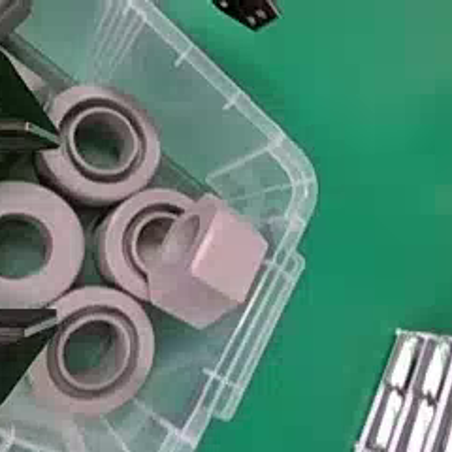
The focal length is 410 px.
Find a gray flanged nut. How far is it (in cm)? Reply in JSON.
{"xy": [96, 309], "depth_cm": 32.7}
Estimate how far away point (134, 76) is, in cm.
33.2
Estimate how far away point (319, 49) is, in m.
0.548
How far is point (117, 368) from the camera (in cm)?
33.2
